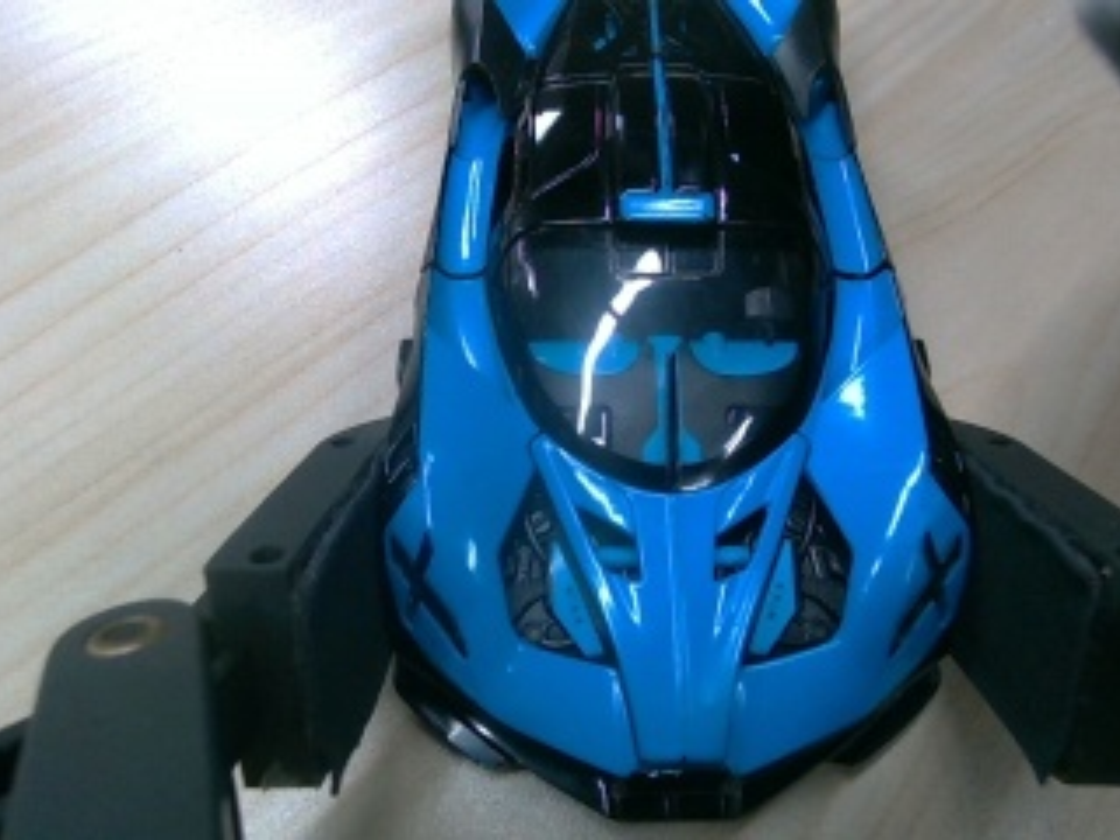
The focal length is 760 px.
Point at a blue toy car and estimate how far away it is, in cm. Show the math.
Location: (677, 533)
Endpoints: (400, 409), (936, 409)
Apparent span = 936 - 400 = 536 px
Real span ~ 5.9 cm
Depth = focal length * real span / apparent span = 760 * 5.9 / 536 = 8.4 cm
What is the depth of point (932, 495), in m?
0.08
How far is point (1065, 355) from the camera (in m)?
0.13
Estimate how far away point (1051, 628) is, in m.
0.07
